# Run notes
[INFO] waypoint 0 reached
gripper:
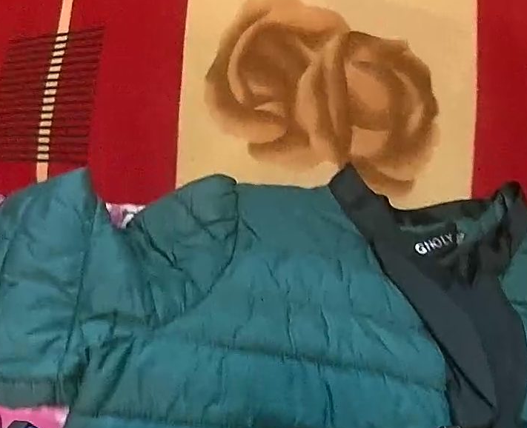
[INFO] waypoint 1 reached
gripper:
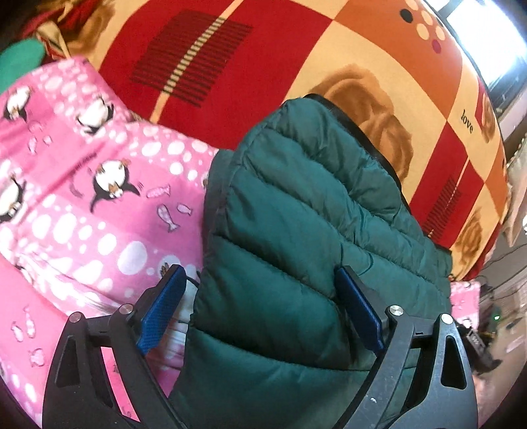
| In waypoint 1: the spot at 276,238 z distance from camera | 9.3 cm |
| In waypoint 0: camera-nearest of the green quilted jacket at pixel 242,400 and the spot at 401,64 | the green quilted jacket at pixel 242,400 |
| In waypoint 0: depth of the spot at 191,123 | 39.2 cm |
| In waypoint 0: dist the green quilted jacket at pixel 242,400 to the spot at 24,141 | 33.5 cm |
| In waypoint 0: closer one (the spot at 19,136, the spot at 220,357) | the spot at 220,357 |
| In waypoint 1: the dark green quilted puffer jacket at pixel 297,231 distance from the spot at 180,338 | 9.2 cm |
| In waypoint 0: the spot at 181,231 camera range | 33.2 cm |
